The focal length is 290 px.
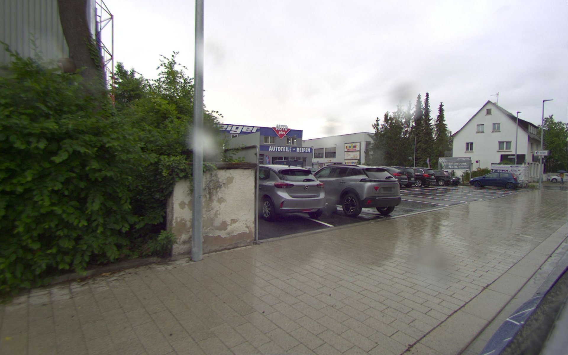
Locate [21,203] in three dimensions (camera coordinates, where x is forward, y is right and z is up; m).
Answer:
(3.11, -2.74, -0.30)

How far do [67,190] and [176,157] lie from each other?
4.58 feet

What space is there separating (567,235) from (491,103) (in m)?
46.0

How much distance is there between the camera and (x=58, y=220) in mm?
3358

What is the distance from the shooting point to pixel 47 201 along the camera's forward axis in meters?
3.17

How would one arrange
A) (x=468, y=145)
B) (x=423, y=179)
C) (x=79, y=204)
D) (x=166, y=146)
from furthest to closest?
1. (x=468, y=145)
2. (x=423, y=179)
3. (x=166, y=146)
4. (x=79, y=204)

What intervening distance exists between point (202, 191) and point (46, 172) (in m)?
1.85

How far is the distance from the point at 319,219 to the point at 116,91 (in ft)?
18.8

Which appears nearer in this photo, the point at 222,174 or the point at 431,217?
the point at 222,174

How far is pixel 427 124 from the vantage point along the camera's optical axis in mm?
53107

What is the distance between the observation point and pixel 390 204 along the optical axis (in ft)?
28.3

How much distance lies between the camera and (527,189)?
24.1 metres

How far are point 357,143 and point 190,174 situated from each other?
250 feet

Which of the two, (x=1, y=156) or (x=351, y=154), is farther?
(x=351, y=154)

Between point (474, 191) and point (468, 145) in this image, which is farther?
point (468, 145)

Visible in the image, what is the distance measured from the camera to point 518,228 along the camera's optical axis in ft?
25.9

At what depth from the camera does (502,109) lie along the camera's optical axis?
1708 inches

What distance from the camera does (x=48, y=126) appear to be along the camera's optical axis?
10.3 feet

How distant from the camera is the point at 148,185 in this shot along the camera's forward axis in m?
4.93

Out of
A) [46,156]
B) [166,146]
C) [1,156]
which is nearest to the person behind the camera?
[1,156]

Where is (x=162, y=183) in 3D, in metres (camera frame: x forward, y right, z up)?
(4.49, -1.80, -0.14)

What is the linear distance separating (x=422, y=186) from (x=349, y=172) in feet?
57.5

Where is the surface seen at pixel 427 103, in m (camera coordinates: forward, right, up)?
(53.23, 26.59, 12.22)
